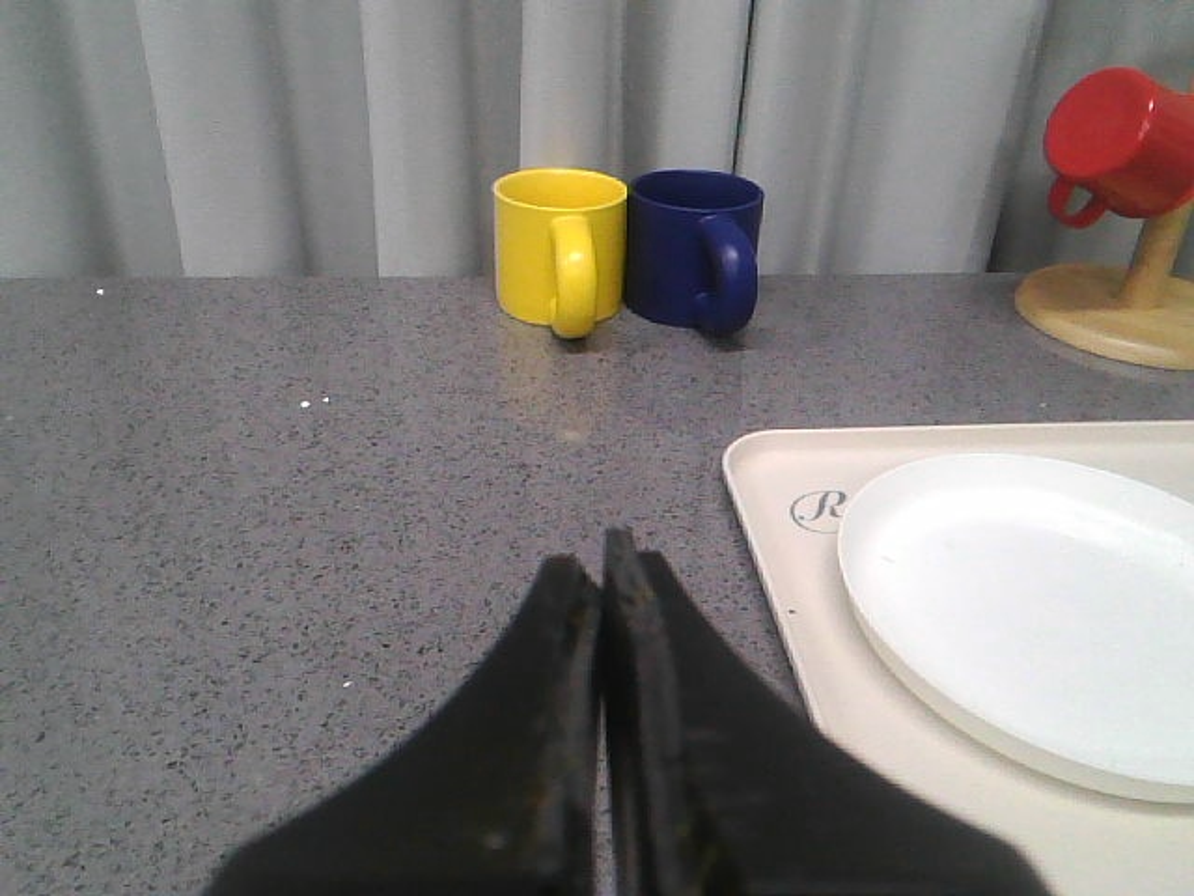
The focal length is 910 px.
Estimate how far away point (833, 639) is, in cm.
36.0
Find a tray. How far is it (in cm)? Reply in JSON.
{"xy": [1096, 844], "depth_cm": 28.6}
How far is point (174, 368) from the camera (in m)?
0.539
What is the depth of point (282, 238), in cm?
66.0
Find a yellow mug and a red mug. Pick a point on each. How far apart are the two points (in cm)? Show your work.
Yellow mug: at (556, 215), depth ~ 55.8 cm
Red mug: at (1122, 129), depth ~ 50.9 cm
Offset in the image plane ~ 31.6 cm
Depth offset = 55.8 - 50.9 = 4.9 cm
Straight-line distance = sqrt(offset in the image plane**2 + depth offset**2) = sqrt(31.6**2 + 4.9**2) = 32.0 cm
